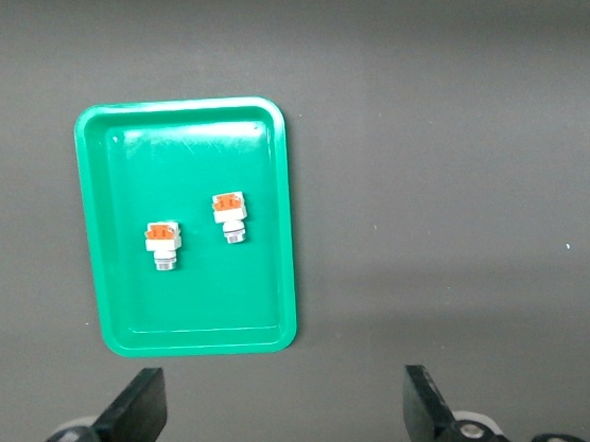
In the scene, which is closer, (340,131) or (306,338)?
(340,131)

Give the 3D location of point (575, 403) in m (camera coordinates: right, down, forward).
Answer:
(0.407, 0.265, 0.564)

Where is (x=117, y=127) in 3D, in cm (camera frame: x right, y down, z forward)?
(-23.2, -12.2, 55.2)

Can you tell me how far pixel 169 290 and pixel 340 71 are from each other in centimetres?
37.3

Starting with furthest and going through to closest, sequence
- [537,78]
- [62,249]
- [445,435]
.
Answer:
[62,249] → [537,78] → [445,435]

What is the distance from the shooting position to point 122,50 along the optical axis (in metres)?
0.540

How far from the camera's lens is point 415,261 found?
0.552 metres

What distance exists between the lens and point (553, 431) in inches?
22.48

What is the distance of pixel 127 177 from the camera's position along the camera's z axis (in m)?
0.560

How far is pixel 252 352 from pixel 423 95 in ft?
1.335

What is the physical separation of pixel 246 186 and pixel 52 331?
35.2 cm

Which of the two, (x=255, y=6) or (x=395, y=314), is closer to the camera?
(x=255, y=6)

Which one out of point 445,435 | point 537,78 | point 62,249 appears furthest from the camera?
point 62,249

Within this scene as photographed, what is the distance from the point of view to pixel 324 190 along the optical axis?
54.8 cm

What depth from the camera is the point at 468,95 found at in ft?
1.715

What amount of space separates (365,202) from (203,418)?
1.290 ft

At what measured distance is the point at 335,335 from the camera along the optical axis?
1.874 ft

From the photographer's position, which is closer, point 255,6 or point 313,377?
point 255,6

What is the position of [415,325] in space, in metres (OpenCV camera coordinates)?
(0.169, 0.147, 0.563)

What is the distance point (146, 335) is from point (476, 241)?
475mm

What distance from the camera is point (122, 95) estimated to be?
0.547 meters

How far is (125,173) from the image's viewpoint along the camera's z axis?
559 mm

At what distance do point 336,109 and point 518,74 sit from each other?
235mm
